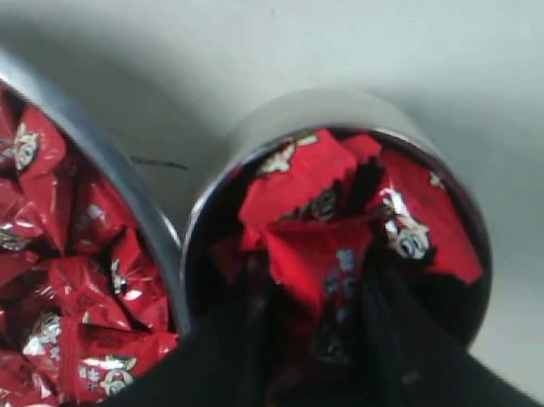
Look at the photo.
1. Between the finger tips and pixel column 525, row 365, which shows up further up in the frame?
The finger tips
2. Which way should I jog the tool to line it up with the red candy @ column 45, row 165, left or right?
Left
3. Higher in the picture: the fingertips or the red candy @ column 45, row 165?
The red candy @ column 45, row 165
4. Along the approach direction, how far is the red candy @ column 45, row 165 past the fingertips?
0.040 m
